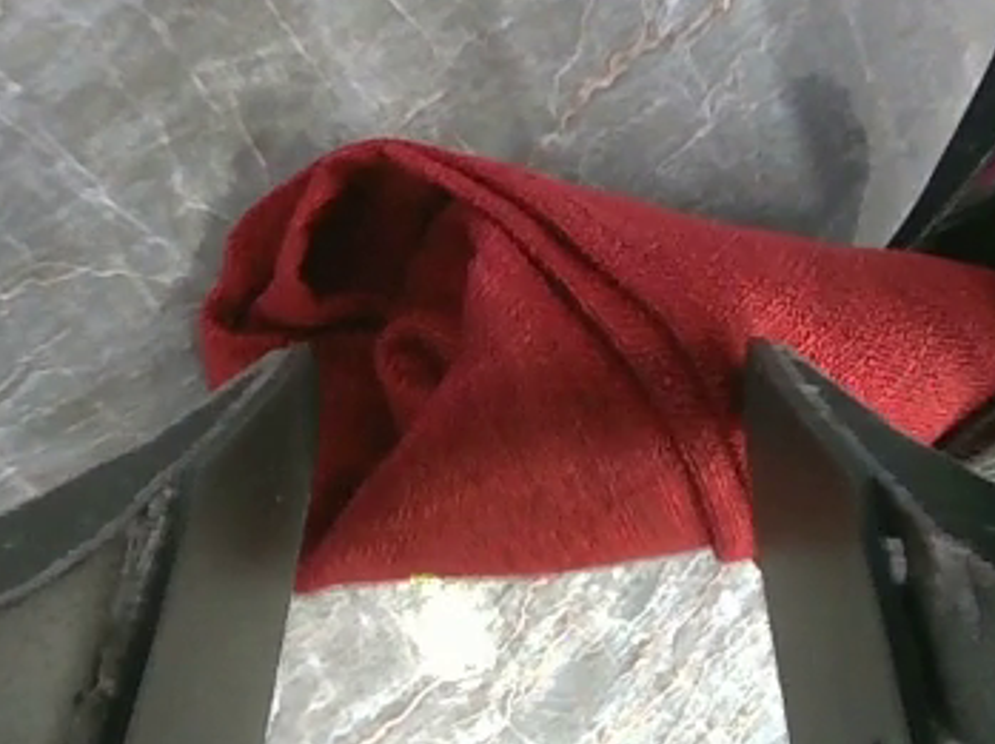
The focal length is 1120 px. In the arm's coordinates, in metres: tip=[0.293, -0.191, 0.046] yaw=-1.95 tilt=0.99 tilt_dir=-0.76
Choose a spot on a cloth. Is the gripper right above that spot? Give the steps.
Cloth: at (528, 337)
Where the gripper would land: (528, 374)
Error right in the picture ≈ -0.002 m
Error up in the picture ≈ 0.006 m
Picture right, in the arm's axes = (cos(yaw), sin(yaw)) = (cos(-1.95), sin(-1.95)) = (-0.370, -0.929)
Picture up, in the arm's axes = (-sin(yaw), cos(yaw)) = (0.929, -0.370)
Move = error right × picture right + error up × picture up = -0.002 × (-0.370, -0.929) + 0.006 × (0.929, -0.370) = (0.006, 0.000) m
Target = tip + move = (0.293, -0.191) + (0.006, 0.000) = (0.299, -0.191) m
Distance to move = √(0.006² + 0.000²) = 0.006 m
Lined up (within 0.02 m)? 0.006 < 0.02, so yes
